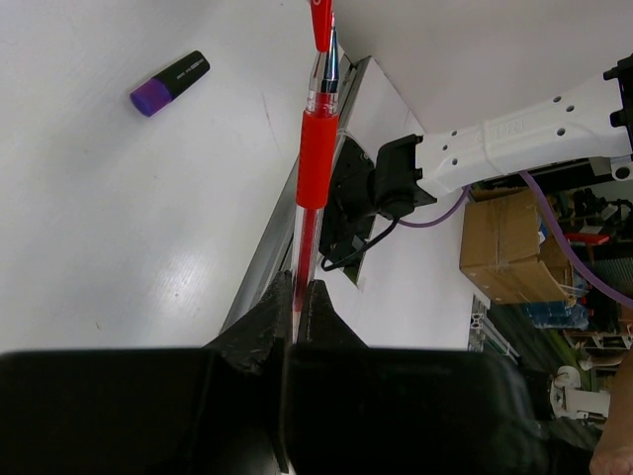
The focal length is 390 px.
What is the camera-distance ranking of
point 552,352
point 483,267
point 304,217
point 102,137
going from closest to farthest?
point 304,217 → point 102,137 → point 483,267 → point 552,352

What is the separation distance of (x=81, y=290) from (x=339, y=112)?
18.41 inches

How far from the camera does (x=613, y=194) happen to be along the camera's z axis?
4.16m

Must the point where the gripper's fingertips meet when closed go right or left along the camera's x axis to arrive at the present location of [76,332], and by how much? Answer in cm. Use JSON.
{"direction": "left", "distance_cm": 18.7}

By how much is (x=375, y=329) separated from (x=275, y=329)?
52.8cm

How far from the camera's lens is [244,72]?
1.573 ft

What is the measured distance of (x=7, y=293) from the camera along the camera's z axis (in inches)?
11.06

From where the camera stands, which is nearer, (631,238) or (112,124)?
(112,124)

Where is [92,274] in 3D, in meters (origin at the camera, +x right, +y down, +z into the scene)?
(-0.188, 0.028, 0.324)

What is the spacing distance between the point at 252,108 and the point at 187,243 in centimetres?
19.6

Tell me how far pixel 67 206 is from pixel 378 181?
33.4 cm

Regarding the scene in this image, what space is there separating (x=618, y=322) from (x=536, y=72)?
14.867ft

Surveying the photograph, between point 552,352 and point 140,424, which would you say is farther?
point 552,352

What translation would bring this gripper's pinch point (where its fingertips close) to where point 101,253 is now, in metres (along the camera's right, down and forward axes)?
(-0.179, -0.006, 0.182)

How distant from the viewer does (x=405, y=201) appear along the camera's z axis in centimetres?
46.5

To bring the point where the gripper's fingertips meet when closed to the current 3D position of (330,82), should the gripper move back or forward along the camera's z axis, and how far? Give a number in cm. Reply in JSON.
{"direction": "back", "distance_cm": 5.0}

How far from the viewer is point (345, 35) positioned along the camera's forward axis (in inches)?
26.54

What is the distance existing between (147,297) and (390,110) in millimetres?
543

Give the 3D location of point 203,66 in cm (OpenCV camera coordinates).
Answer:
(-12.4, -19.0, 42.1)

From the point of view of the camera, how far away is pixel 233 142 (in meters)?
0.45

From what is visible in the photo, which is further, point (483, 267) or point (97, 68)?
point (483, 267)

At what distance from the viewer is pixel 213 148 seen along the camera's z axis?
1.411ft

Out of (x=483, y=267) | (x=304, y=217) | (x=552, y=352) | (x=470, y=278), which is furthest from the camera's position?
(x=552, y=352)

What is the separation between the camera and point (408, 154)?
466 mm

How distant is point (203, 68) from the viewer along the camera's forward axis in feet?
1.39

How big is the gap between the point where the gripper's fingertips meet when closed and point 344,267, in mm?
418

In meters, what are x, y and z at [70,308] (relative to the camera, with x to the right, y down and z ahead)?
(-0.197, 0.054, 0.309)
